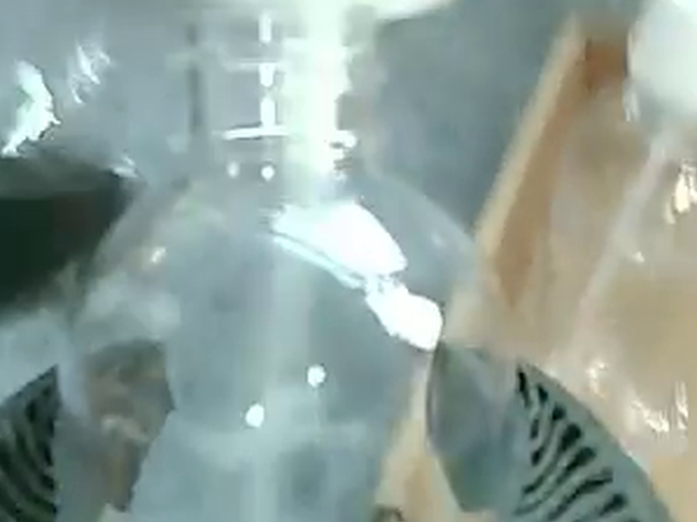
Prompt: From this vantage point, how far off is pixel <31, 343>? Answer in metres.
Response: 0.284 m

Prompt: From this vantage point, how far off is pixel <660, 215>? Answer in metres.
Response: 0.188 m

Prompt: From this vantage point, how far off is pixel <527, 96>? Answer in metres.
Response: 0.325 m

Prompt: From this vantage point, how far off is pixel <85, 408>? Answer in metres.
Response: 0.096 m

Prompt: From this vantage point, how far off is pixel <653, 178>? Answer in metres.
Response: 0.186 m

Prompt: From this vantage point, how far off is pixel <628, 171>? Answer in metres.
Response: 0.190 m

